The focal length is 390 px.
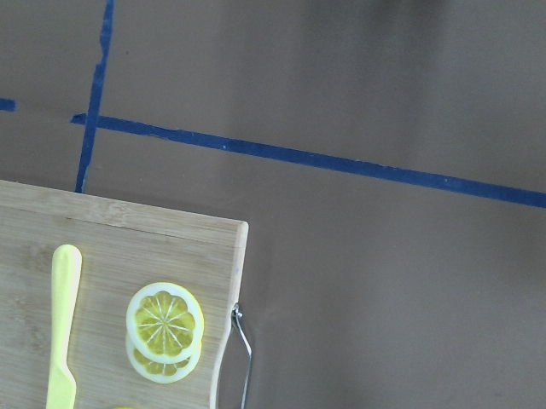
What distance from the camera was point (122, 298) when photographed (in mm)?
292

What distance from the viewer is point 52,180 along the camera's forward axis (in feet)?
1.051

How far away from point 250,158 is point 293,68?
72mm

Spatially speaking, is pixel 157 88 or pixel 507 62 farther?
pixel 157 88

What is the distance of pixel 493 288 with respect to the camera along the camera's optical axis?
0.269 metres

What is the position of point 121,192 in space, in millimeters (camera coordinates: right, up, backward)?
(-120, 9, -309)

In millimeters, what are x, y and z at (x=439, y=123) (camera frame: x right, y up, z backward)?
(114, 55, -271)

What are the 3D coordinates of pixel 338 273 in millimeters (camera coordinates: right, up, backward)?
(46, -51, -285)

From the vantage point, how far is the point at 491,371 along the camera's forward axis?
27.0 centimetres

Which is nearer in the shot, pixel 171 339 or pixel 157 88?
pixel 171 339

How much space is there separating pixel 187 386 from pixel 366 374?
129 millimetres

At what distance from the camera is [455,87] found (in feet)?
0.882

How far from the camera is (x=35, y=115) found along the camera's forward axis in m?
0.321

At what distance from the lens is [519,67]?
0.262 m

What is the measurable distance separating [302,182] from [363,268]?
76 mm

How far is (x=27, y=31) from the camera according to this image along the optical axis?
1.052 ft

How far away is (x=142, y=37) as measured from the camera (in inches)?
11.98

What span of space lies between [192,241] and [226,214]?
0.033m

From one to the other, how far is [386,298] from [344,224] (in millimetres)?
60

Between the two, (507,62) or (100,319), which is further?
(100,319)

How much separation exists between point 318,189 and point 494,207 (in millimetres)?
119
